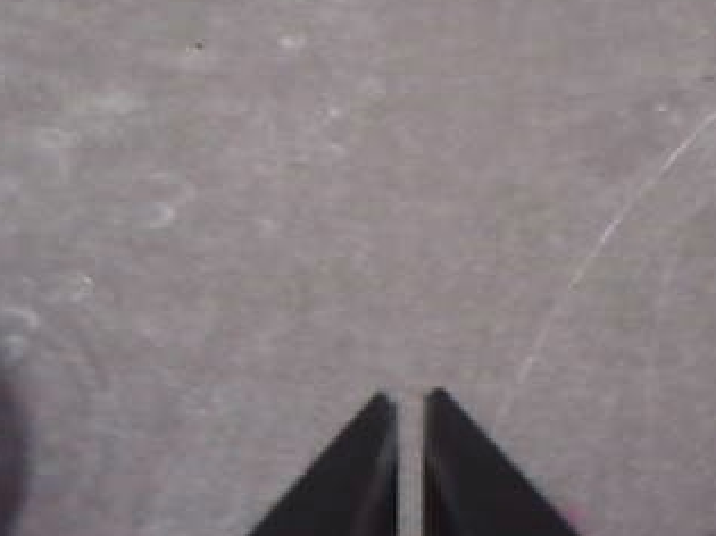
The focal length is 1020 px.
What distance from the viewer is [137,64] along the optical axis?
433 millimetres

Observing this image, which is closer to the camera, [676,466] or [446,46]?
[676,466]

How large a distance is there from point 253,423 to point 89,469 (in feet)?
0.139

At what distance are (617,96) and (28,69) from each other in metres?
0.247

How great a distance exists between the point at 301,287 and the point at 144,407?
65 mm

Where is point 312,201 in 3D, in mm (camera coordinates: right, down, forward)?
(-16, -24, 362)

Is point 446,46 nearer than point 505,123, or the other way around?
point 505,123

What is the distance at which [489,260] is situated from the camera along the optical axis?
339 mm

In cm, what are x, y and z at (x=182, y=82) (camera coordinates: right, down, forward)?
(-7.2, -7.7, 42.2)

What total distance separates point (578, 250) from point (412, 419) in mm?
97

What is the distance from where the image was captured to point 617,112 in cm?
42.0

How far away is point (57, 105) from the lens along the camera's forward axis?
1.325 ft

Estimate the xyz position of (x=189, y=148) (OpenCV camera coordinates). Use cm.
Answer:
(-6.3, -4.5, 38.3)

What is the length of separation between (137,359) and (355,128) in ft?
0.476

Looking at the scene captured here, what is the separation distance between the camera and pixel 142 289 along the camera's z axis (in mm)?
321

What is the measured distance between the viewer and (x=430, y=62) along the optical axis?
0.448 metres

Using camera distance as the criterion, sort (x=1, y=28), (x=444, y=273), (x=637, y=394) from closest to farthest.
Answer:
(x=637, y=394)
(x=444, y=273)
(x=1, y=28)

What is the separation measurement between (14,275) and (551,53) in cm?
25.9

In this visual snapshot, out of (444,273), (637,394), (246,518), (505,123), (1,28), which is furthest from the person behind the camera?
(1,28)

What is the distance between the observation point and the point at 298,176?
373 mm

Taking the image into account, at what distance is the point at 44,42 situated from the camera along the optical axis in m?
0.445

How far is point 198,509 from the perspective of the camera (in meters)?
0.258

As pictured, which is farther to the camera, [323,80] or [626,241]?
[323,80]
